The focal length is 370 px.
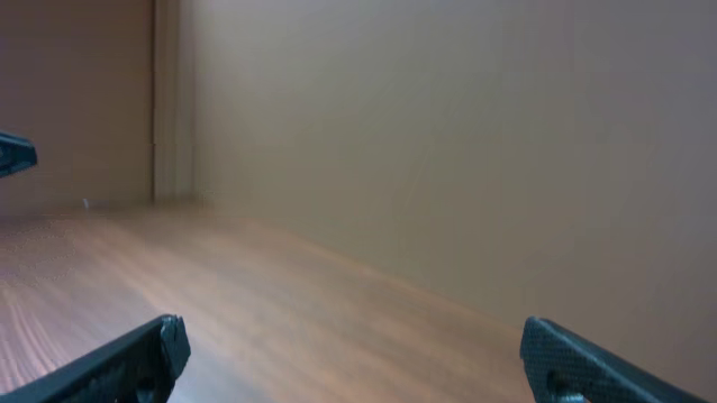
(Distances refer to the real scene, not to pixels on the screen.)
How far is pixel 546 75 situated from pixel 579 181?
0.16 meters

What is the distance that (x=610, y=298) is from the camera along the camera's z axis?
0.53 metres

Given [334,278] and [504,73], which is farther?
[334,278]

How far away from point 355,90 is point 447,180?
0.26 meters

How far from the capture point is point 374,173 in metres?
0.72

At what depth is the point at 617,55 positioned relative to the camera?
48.1cm

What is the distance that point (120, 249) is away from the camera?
68.7 cm

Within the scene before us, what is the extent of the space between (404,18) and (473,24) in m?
0.13

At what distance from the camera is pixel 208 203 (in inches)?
40.14

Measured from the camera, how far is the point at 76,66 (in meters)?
0.80

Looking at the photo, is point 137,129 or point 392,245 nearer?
point 392,245

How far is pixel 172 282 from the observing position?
1.989 feet

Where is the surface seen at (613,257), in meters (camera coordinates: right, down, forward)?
(0.364, 0.080, 0.521)

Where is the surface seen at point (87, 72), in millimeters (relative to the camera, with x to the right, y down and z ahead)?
(-616, -294, 813)

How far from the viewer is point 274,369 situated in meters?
0.45

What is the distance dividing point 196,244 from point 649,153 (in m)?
0.79

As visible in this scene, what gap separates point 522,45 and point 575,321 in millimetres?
429

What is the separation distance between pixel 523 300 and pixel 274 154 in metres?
0.61

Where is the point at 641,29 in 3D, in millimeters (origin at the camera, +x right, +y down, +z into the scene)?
(360, -219, 464)

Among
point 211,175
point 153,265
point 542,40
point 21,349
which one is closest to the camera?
point 21,349

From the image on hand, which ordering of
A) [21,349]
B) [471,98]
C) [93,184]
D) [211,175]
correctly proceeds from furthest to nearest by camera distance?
1. [211,175]
2. [93,184]
3. [471,98]
4. [21,349]

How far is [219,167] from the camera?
999mm
